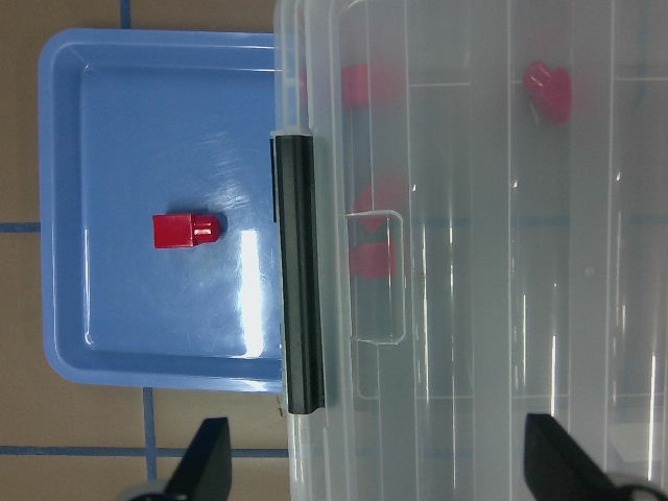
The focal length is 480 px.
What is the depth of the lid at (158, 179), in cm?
44.7
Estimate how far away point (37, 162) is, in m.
0.473
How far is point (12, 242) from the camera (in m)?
0.483
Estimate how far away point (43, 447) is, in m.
0.507
